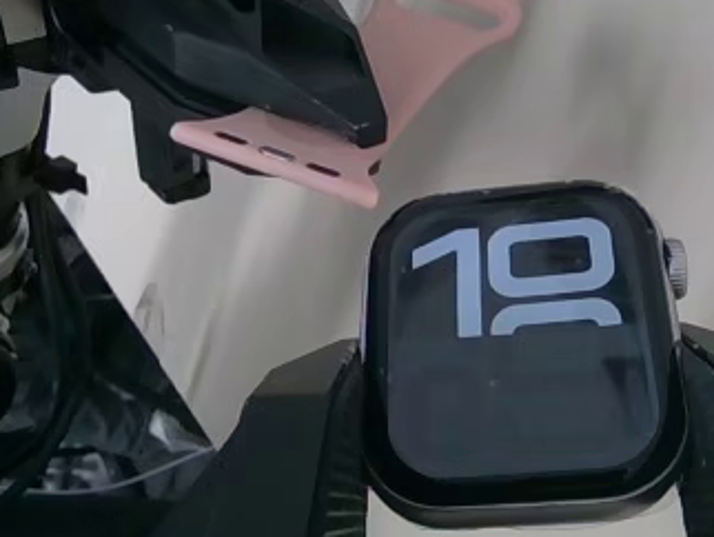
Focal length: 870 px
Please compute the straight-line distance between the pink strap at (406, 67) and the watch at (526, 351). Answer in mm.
Straight line: 68 mm.
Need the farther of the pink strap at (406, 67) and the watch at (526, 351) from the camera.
The pink strap, it's more distant.
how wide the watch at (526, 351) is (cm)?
Best guess: 3.4 cm.
